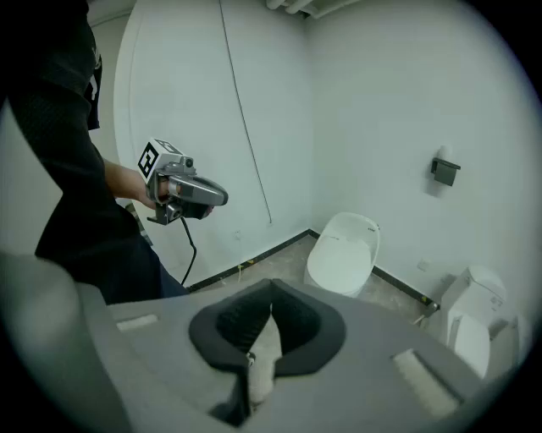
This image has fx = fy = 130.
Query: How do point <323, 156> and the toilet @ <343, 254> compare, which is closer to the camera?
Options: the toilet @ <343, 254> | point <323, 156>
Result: the toilet @ <343, 254>
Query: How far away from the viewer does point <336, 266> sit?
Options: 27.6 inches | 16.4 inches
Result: 27.6 inches
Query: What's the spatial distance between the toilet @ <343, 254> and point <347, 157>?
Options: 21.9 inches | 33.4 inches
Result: 33.4 inches
